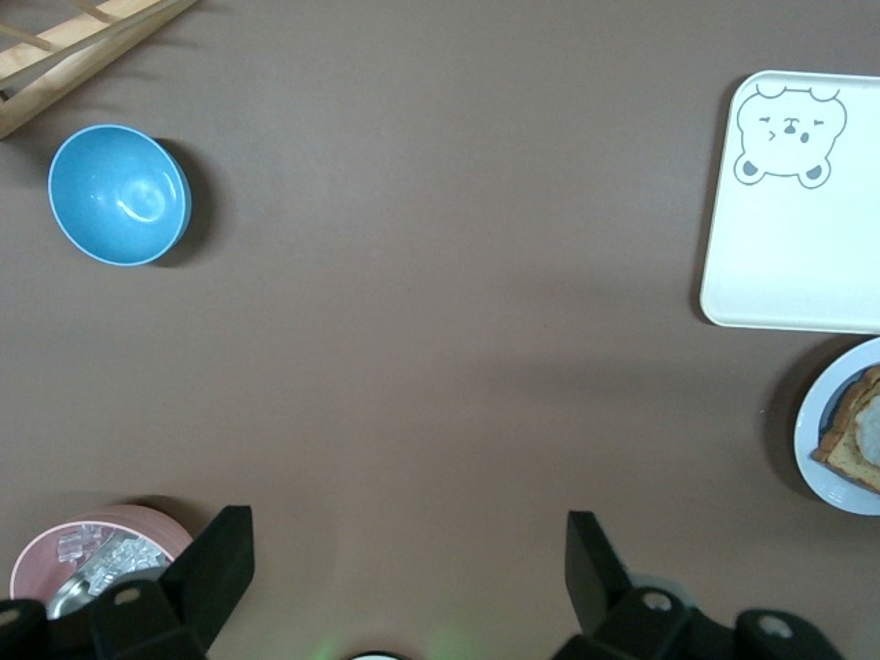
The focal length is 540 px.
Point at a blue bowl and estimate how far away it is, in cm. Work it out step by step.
Position in the image: (120, 198)
Edges: (71, 240), (163, 149)
Size in pixels = √((163 − 71)² + (240 − 149)²) = 129 px
Physical size ≈ 13.4 cm
Depth = focal length × physical size / size in pixels = 540 × 13.4 / 129 = 56.1 cm
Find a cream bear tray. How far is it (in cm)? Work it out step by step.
Position in the image: (792, 260)
Edges: (789, 329), (803, 73)
Size in pixels = √((803 − 789)² + (329 − 73)²) = 256 px
Physical size ≈ 27.0 cm
Depth = focal length × physical size / size in pixels = 540 × 27.0 / 256 = 57.0 cm
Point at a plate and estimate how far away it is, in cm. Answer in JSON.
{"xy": [839, 491], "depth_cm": 61.4}
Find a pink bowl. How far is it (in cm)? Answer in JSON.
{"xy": [37, 571], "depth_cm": 60.4}
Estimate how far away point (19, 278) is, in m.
0.586
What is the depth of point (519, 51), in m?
0.541
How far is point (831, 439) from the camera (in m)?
0.593
